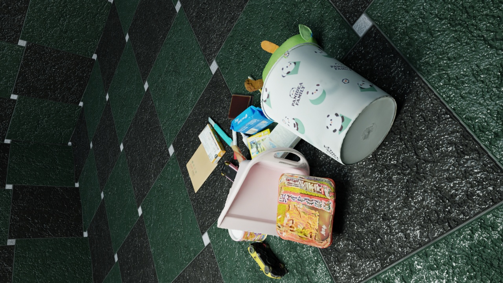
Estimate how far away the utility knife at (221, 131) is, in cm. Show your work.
Opposite edges: (208, 120), (233, 145)
Actual size parallel to the image plane ≈ 13.8 cm
Size in pixels = √((233 − 208)² + (145 − 120)²) = 35 px
Focal length ≈ 360 px
Distance from the camera = focal length × actual size ÷ size in pixels = 360 × 13.8 ÷ 35 = 141.9 cm
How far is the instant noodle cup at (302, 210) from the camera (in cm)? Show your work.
Opposite edges: (306, 175), (306, 244)
Actual size parallel to the image plane ≈ 18.7 cm
Size in pixels = 244 − 175 = 69 px
Distance from the camera = focal length × actual size ÷ size in pixels = 360 × 18.7 ÷ 69 = 97.6 cm
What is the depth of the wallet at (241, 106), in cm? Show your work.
Opposite edges: (233, 94), (233, 118)
Actual size parallel to the image plane ≈ 9.0 cm
Size in pixels = 118 − 94 = 24 px
Distance from the camera = focal length × actual size ÷ size in pixels = 360 × 9.0 ÷ 24 = 135.0 cm
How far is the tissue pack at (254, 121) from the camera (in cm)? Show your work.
Opposite edges: (234, 130), (261, 108)
Actual size parallel to the image plane ≈ 11.6 cm
Size in pixels = √((261 − 234)² + (130 − 108)²) = 35 px
Distance from the camera = focal length × actual size ÷ size in pixels = 360 × 11.6 ÷ 35 = 119.3 cm
